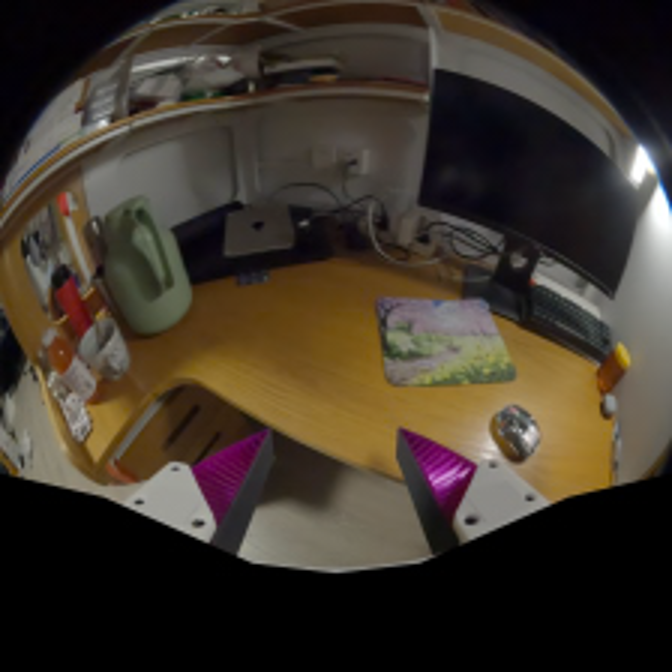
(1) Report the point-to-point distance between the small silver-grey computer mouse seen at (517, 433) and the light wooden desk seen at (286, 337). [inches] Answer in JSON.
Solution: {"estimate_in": 16.7}
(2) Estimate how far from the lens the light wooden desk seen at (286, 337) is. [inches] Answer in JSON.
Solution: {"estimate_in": 18.3}
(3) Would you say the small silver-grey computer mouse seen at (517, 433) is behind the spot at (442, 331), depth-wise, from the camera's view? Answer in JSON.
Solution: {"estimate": false}
